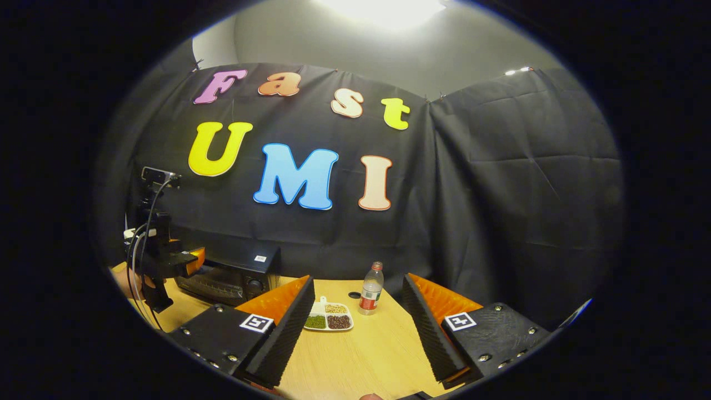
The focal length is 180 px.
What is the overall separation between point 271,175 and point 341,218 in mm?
357

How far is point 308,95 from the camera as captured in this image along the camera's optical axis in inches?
28.37

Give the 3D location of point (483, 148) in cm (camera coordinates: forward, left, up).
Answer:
(65.1, -59.3, 29.7)

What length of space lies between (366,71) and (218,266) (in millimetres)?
1383

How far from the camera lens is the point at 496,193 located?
579 mm

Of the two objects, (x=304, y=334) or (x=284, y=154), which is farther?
(x=284, y=154)

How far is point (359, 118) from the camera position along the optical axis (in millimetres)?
806

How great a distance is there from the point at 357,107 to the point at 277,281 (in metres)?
0.951

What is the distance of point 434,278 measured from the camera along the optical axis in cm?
76.2

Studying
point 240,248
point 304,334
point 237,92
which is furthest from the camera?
point 237,92

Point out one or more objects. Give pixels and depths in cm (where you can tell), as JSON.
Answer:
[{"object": "water bottle", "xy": [371, 289]}, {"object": "oven", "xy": [235, 273], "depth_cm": 31.3}, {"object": "table", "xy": [361, 355]}]

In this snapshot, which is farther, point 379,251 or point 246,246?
point 379,251

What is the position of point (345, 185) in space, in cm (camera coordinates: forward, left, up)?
(75.6, 5.4, 8.8)

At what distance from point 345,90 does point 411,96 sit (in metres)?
0.470

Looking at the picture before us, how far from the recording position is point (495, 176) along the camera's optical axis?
590 millimetres

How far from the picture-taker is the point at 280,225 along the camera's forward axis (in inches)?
25.95

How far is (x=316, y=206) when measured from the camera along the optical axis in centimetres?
70.7

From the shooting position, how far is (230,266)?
0.307 metres
